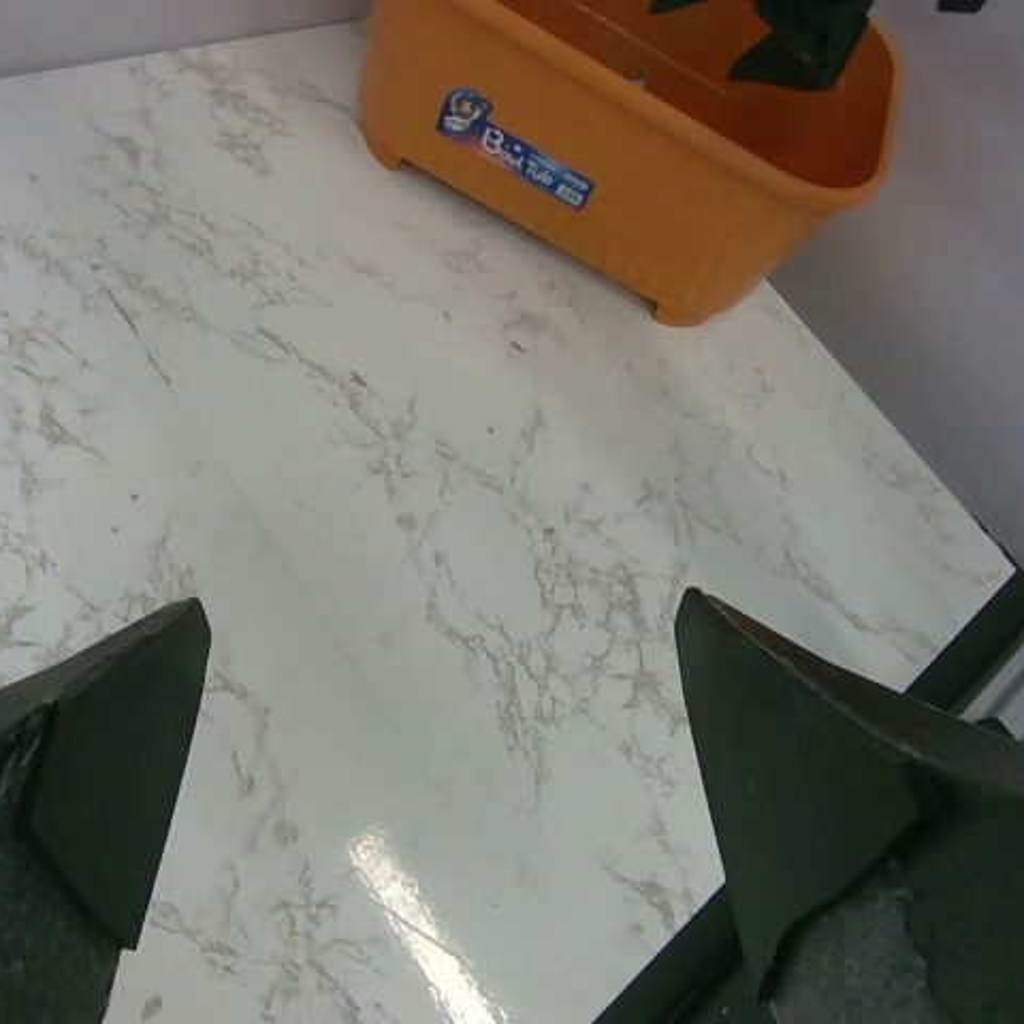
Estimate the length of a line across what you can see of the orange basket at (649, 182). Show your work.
Actual size ≈ 36.0 cm
Edge pixels: (382, 163), (888, 163)
Size in the image = 888 - 382 = 506 px
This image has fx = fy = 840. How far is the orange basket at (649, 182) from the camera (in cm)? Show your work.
Depth = focal length × actual size / size in the image = 840 × 36.0 / 506 = 59.8 cm
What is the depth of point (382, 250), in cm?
61.4
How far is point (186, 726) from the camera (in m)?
0.14
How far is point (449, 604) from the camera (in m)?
0.51
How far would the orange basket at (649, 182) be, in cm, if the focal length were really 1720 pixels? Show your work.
Depth = focal length × actual size / size in the image = 1720 × 36.0 / 506 = 122.4 cm
